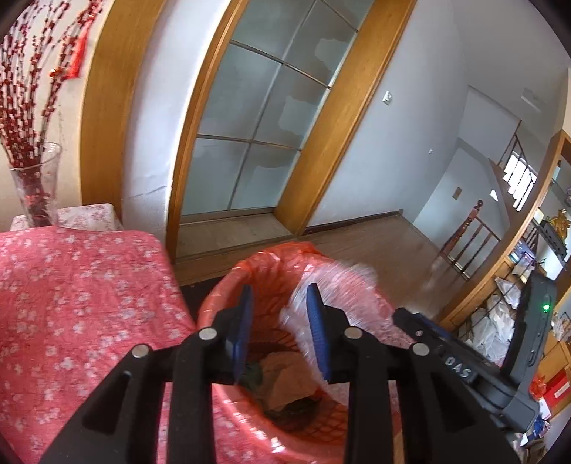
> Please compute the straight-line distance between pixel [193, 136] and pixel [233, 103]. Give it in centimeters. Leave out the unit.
46.6
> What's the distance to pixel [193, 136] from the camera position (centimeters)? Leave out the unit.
70.1
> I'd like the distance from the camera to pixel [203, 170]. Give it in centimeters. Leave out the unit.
118.5
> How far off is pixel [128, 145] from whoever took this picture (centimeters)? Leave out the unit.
57.1
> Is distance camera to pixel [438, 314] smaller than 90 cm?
No
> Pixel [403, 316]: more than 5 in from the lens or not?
Yes
